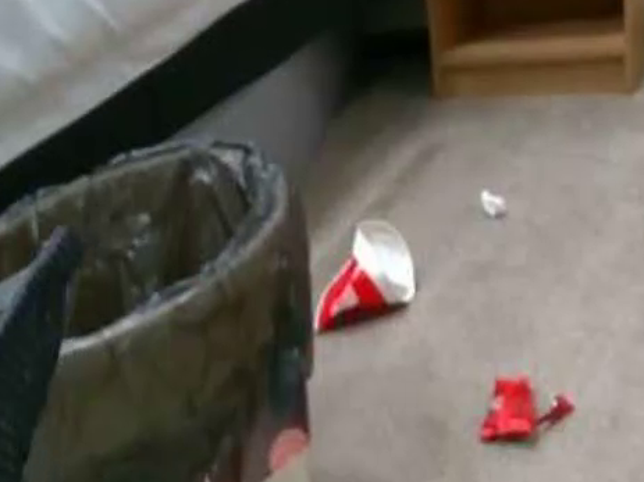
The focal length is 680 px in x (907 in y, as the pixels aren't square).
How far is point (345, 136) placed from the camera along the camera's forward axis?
1351 mm

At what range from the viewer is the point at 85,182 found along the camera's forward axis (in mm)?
558

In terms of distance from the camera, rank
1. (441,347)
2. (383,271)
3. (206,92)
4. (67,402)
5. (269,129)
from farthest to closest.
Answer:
(269,129)
(206,92)
(383,271)
(441,347)
(67,402)

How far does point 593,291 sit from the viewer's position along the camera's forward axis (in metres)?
0.781

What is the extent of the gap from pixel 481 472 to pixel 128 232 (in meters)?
0.349

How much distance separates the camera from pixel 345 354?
0.789 meters

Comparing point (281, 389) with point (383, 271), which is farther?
point (383, 271)

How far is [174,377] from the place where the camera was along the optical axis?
0.375m

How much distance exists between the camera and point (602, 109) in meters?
1.189

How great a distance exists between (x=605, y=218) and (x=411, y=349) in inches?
12.93

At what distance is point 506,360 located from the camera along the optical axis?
72.1cm

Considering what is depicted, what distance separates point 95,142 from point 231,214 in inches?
13.49

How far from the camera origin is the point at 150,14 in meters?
0.820

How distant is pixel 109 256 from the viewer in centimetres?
56.8

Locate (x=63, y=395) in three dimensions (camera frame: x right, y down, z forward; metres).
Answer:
(-0.141, 0.063, 0.361)

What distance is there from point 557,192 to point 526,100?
0.353 m

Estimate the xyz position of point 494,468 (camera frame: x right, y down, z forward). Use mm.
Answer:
(155, 155, 605)

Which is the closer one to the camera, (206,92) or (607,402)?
(607,402)

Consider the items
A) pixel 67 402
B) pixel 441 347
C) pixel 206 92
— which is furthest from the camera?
pixel 206 92

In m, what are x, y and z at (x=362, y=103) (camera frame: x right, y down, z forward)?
(0.086, -0.226, 1.502)

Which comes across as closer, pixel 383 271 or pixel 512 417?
pixel 512 417

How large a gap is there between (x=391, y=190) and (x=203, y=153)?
23.47 inches

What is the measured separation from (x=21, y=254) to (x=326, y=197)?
26.49 inches
